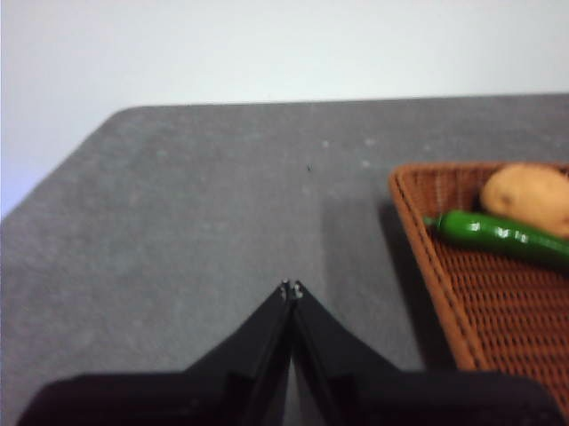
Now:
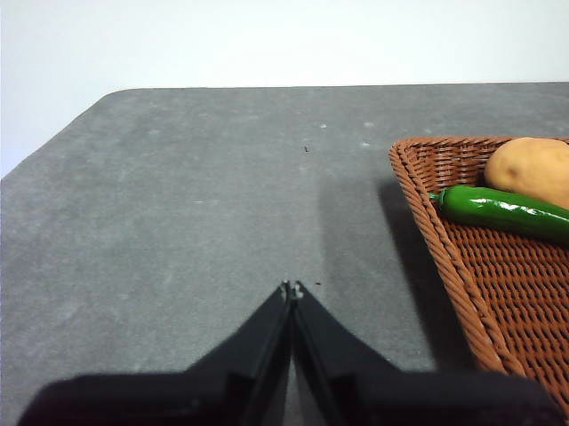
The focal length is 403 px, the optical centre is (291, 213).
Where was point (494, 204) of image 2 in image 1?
[488, 231]
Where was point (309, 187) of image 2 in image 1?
[312, 209]
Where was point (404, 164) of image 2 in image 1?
[401, 191]
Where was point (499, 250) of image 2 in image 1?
[493, 275]
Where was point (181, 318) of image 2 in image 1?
[192, 345]
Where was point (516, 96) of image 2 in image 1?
[514, 109]
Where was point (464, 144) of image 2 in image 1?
[460, 170]
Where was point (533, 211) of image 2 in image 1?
[526, 238]
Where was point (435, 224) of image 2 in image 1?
[430, 256]
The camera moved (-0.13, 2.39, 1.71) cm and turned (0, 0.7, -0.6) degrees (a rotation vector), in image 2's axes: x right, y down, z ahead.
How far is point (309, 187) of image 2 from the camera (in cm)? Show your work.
Same point in image 1: (312, 209)
Lens distortion: small
Corrected for the turn = (312, 209) rotated by (0, -0.7, 0.6) degrees = (307, 209)
Parallax in y = 209 − 187 = 22 px
Pixels from centre = 209 − 213 = -4 px
Depth = (focal length × move down − pixels from centre × move ahead) / parallax = (403 × 2.39 − (-4) × 1.71) / 22 = (963.17 − (-6.84)) / 22 = 970.01 / 22 = 44.1 cm
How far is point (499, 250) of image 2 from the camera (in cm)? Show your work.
Same point in image 1: (493, 275)
Lens distortion: small
Corrected for the turn = (493, 275) rotated by (0, -0.7, 0.6) degrees = (486, 277)
Parallax in y = 277 − 250 = 27 px
Pixels from centre = 277 − 213 = 64 px
Depth = (focal length × move down − pixels from centre × move ahead) / parallax = (403 × 2.39 − 64 × 1.71) / 27 = (963.17 − 109.44) / 27 = 853.73 / 27 = 31.6 cm
